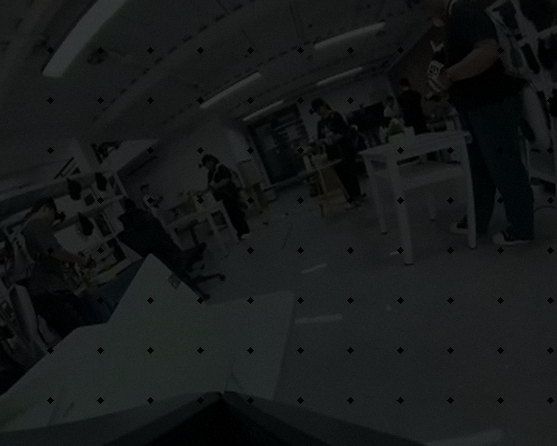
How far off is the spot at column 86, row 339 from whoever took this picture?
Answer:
42 cm
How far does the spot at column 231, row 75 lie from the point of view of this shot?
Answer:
446 cm
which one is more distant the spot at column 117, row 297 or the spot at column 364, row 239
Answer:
The spot at column 364, row 239
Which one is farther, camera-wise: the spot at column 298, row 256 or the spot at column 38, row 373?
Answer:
The spot at column 298, row 256
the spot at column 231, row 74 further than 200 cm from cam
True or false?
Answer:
True
